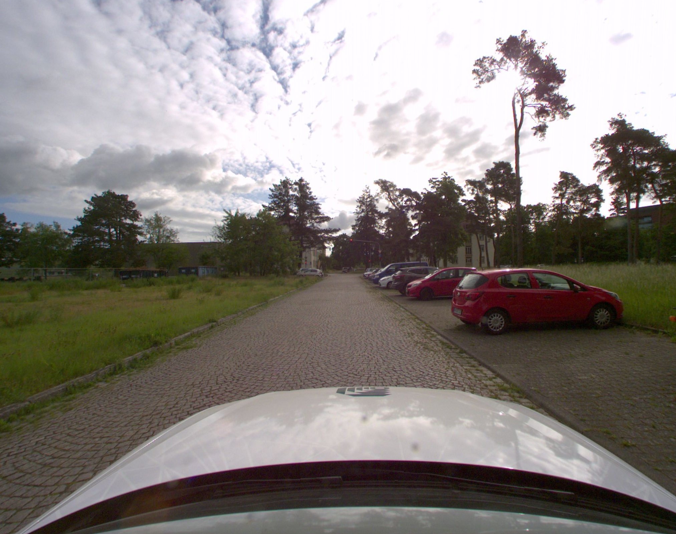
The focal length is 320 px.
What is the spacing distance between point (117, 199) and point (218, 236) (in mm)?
43359

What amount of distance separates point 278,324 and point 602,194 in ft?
258

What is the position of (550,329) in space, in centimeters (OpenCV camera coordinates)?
(504, 145, 732)

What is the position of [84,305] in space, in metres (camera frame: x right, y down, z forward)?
(-11.36, 1.73, 15.41)

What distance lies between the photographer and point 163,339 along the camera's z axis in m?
7.24

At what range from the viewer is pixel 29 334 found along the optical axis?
8445 mm

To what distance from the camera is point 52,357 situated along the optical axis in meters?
5.37

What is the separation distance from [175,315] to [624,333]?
11.6 meters

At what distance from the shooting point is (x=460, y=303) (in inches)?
310

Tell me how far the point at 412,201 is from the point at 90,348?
158ft

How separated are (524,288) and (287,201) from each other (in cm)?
6353

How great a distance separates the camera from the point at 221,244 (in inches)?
1822

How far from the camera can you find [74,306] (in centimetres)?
1560

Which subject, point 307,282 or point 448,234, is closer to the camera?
point 307,282

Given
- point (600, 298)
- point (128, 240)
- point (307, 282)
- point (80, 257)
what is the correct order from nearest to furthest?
point (600, 298) < point (307, 282) < point (80, 257) < point (128, 240)

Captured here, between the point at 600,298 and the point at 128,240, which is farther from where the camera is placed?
the point at 128,240

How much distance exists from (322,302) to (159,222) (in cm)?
7188

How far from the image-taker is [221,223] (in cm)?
4927

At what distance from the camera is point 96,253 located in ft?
213

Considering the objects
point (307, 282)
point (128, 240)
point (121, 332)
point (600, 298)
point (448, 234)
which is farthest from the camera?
point (128, 240)

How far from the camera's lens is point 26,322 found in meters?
10.1

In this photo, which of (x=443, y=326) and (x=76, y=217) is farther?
(x=76, y=217)

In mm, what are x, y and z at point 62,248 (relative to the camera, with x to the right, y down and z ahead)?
(-59637, -3931, 74786)
